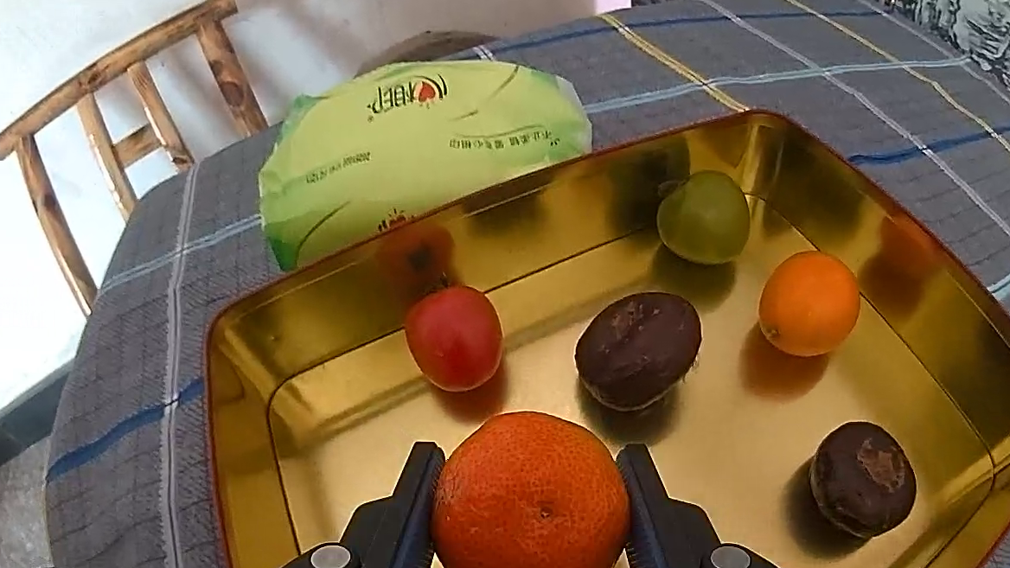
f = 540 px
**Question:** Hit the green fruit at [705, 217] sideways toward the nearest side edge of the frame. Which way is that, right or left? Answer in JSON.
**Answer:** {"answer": "right"}

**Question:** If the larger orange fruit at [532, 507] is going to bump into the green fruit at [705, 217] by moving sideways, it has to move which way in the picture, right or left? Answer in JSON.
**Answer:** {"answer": "right"}

